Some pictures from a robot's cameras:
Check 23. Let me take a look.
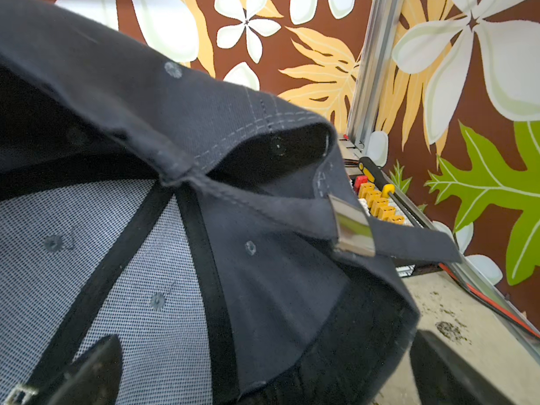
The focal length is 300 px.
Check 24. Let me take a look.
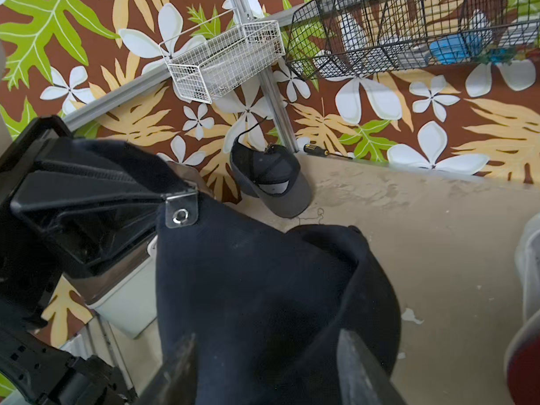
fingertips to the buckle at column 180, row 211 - 3.0 inches
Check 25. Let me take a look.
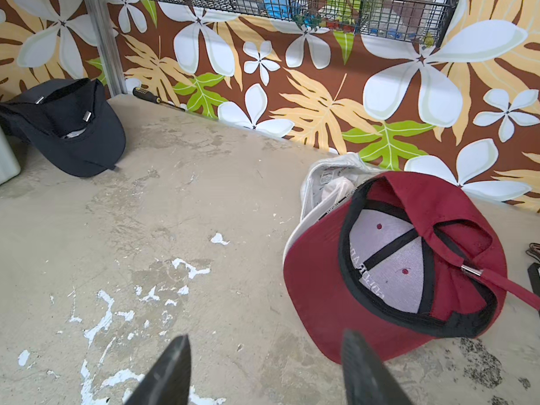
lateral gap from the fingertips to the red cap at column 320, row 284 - right by 2.7 inches
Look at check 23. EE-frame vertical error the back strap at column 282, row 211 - up by 1.6 inches
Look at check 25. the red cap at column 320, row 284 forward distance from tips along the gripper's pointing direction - 8.8 inches
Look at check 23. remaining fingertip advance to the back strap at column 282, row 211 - 0.6 inches
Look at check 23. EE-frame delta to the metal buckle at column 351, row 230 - right by 1.2 inches, up by 1.1 inches and forward by 0.9 inches
